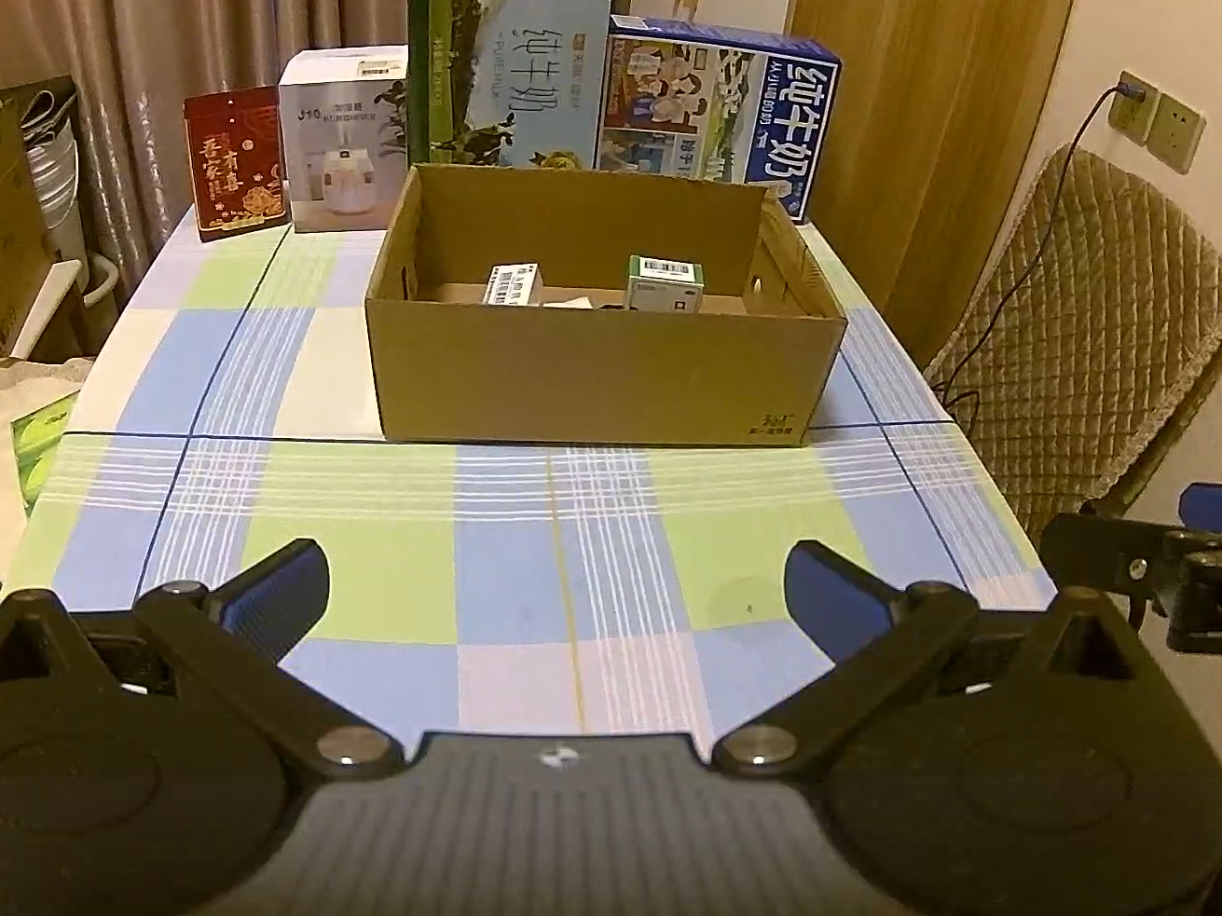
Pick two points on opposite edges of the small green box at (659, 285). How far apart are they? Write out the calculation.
True span ~ 5.6 cm
Endpoints: (627, 281), (702, 291)
Span in pixels = sqrt((702 - 627)**2 + (291 - 281)**2) = 76 px
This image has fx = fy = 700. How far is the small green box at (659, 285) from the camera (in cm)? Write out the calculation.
Distance = focal length * true span / span in pixels = 700 * 5.6 / 76 = 51.6 cm
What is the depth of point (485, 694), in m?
0.368
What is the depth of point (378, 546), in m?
0.444
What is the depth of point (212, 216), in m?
0.691
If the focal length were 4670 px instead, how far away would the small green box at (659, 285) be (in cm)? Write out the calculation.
Distance = focal length * true span / span in pixels = 4670 * 5.6 / 76 = 344.1 cm
